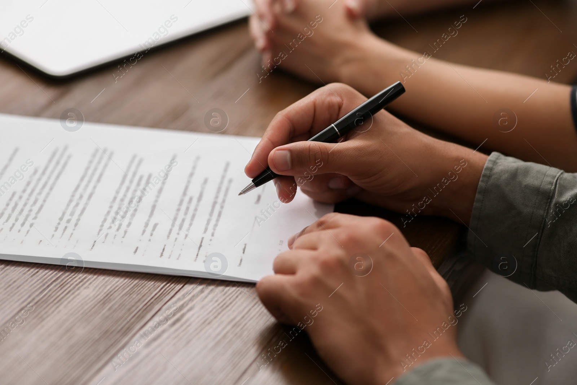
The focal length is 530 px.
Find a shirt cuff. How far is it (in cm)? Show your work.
Position in the image: (511, 217)
Edge pixels: (507, 277), (515, 158)
Apparent size = √((515 − 507)² + (277 − 158)²) = 119 px
Real size ≈ 8.5 cm
Distance = focal length × real size / apparent size = 530 × 8.5 / 119 = 37.9 cm
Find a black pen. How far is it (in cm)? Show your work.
Position in the image: (340, 127)
Edge pixels: (238, 193), (402, 86)
Apparent size = √((402 − 238)² + (193 − 86)²) = 196 px
Real size ≈ 13.9 cm
Distance = focal length × real size / apparent size = 530 × 13.9 / 196 = 37.6 cm
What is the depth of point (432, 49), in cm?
51.1
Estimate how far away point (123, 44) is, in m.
0.49
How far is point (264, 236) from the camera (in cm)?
36.3
